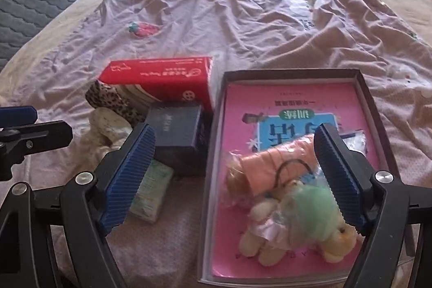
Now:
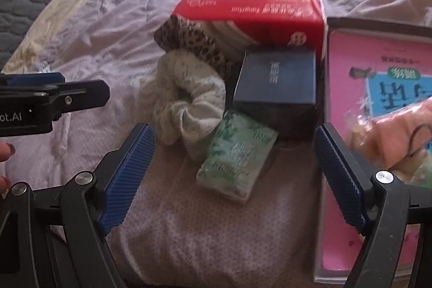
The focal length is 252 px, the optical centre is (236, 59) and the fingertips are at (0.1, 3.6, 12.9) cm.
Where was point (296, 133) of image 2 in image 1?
[191, 170]
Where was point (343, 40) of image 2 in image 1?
[239, 91]
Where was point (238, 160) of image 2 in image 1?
[142, 189]
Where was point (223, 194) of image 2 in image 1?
[136, 215]
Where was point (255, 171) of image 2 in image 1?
[157, 198]
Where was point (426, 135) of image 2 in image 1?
[297, 169]
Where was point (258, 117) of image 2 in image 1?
[157, 157]
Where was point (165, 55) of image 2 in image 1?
[94, 111]
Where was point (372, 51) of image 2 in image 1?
[267, 97]
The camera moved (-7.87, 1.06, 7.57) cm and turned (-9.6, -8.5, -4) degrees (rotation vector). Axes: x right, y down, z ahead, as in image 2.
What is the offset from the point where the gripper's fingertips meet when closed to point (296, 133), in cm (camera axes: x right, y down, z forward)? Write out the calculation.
In image 1: (191, 170)
Lens distortion: too large to triangulate
Estimated depth ≈ 24.1 cm
Right of the camera ≈ 6.0 cm
Down from the camera ≈ 7.5 cm
From the fingertips = (right, down, depth) − fingertips = (6.0, 7.5, 24.1) − (0.1, 3.6, 12.9) = (5.9, 3.9, 11.2) cm
If I closed now, would that point be between the fingertips? no
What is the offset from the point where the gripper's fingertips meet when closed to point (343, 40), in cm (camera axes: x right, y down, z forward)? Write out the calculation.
In image 1: (239, 91)
Lens distortion: too large to triangulate
Estimated depth ≈ 31.2 cm
Right of the camera ≈ 14.1 cm
Down from the camera ≈ -2.4 cm
From the fingertips = (right, down, depth) − fingertips = (14.1, -2.4, 31.2) − (0.1, 3.6, 12.9) = (14.0, -6.0, 18.3) cm
If I closed now, would that point be between the fingertips? no
